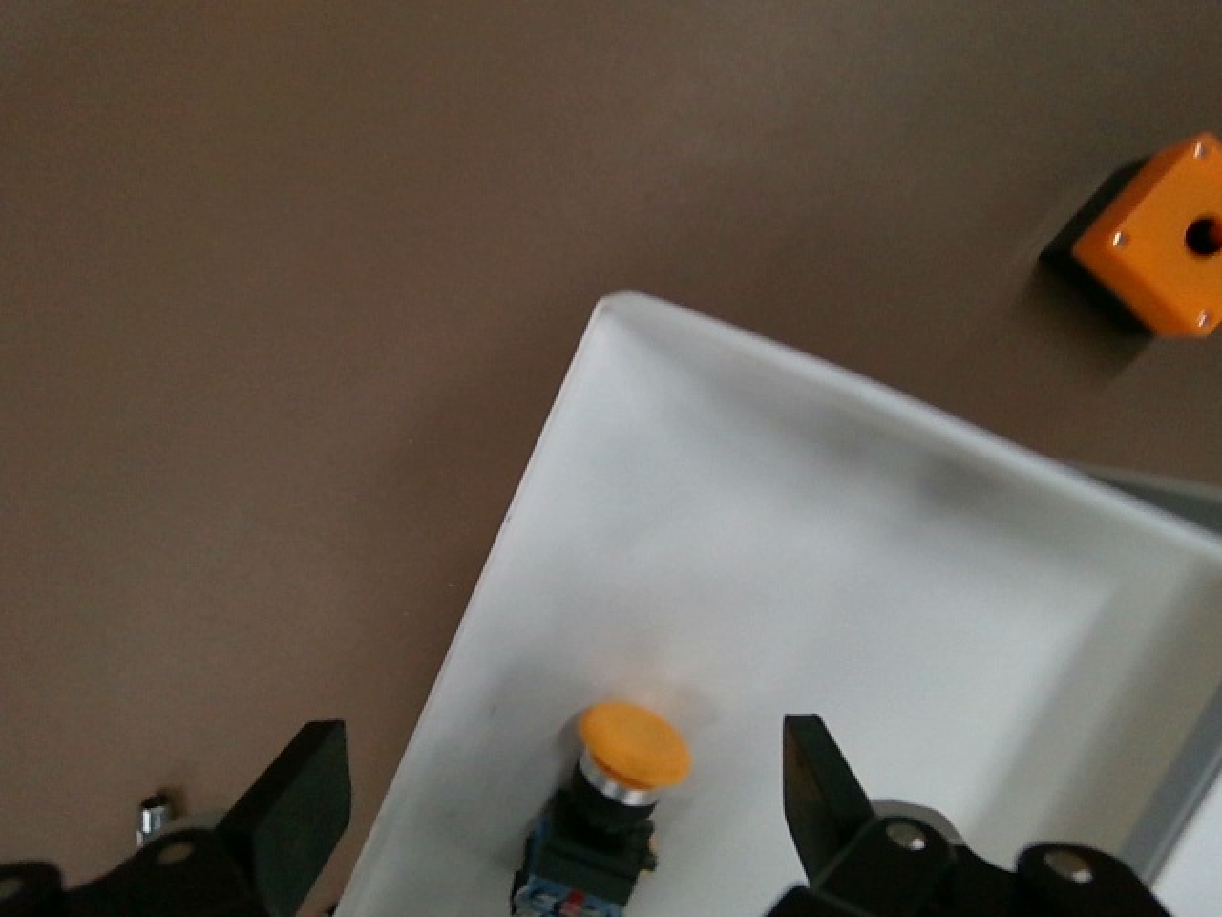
[request] what length is the yellow cap near (x=638, y=749)
I need it in m.
[reply] Around 0.043 m
[request] Measure the width of the yellow cap near (x=638, y=749) from the image. I need it in m.
[reply] Around 0.028 m
